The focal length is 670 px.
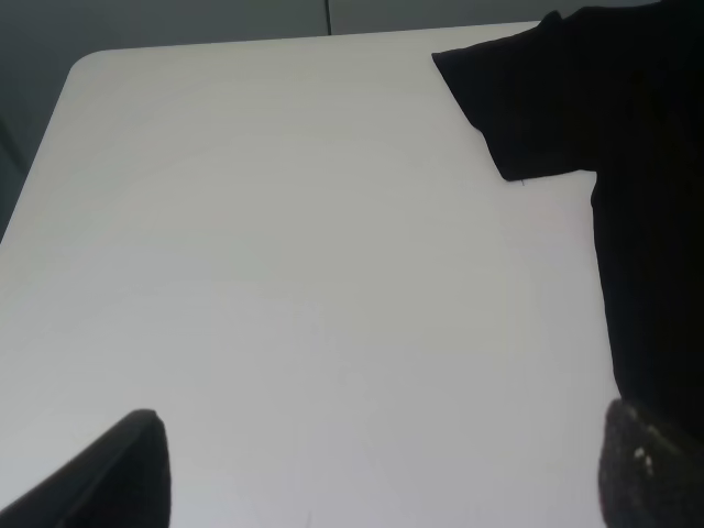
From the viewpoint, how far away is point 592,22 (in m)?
0.636

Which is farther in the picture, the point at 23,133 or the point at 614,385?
the point at 23,133

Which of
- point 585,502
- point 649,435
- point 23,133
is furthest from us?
point 23,133

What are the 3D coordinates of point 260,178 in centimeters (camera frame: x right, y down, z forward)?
(-7.3, -6.6, 54.3)

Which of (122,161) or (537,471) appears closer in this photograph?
(537,471)

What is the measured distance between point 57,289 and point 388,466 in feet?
0.878

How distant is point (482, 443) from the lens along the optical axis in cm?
39.1

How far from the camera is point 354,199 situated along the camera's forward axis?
0.522 m

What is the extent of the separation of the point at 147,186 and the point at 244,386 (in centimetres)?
20.8

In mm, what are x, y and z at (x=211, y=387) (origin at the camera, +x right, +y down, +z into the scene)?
(-88, 81, 423)

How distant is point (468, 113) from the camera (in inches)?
22.63

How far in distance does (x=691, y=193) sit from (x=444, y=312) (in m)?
0.208

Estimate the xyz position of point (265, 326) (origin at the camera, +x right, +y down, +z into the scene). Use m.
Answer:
(-0.057, 0.045, 0.451)

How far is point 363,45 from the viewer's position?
2.141ft

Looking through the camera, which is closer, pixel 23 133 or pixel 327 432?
pixel 327 432

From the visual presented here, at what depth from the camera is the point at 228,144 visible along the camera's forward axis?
0.571 m

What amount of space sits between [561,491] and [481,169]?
0.847 ft

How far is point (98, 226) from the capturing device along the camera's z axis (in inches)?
20.40

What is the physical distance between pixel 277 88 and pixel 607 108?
0.946 ft

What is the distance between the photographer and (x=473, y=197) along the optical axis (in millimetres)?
517

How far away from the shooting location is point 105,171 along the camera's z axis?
0.557 m

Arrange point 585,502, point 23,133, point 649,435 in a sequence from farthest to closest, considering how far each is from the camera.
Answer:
point 23,133, point 585,502, point 649,435

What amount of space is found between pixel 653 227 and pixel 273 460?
0.306 m
